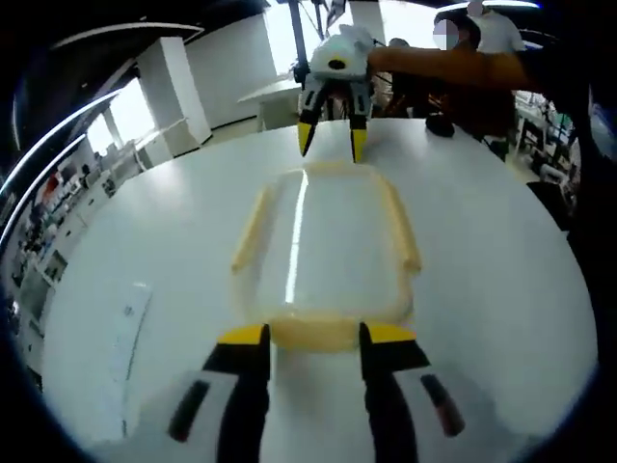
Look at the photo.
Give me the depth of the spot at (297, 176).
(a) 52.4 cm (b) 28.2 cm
b
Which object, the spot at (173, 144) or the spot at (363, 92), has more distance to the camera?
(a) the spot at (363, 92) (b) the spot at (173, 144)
b
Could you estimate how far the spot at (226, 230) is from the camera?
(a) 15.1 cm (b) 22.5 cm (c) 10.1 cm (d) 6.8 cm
b
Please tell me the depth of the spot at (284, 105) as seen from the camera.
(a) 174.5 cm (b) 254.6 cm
a
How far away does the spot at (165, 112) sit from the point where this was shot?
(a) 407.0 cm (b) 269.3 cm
b
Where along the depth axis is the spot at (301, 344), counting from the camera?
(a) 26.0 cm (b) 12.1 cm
b
